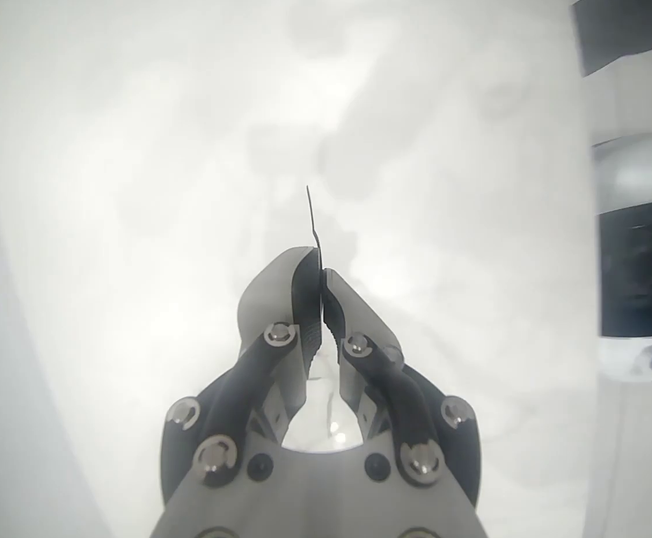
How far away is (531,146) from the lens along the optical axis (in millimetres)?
245

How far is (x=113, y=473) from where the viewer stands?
0.301 metres

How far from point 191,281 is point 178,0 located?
26.1cm

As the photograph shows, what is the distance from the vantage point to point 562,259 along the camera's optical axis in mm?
257

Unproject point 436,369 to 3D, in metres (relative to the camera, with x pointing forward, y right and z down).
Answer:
(0.274, 0.112, 0.101)

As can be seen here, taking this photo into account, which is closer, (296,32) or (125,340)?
(296,32)

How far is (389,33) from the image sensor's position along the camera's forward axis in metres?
0.236

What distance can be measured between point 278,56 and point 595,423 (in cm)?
49.5

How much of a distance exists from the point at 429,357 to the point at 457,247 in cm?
11.1

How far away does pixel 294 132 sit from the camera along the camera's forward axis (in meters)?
0.251

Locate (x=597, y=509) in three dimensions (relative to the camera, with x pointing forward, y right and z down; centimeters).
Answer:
(29.5, 33.8, 29.8)

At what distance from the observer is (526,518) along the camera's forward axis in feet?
0.962

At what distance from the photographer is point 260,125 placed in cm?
25.1

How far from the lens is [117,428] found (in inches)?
11.52

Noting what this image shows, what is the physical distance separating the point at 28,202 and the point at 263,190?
0.246 m

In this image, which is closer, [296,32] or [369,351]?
[369,351]

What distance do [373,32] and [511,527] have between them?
548mm

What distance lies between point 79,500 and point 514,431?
53.0 cm

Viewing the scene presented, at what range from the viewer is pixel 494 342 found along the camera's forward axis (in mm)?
269

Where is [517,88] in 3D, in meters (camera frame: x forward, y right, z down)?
(0.239, 0.172, -0.161)
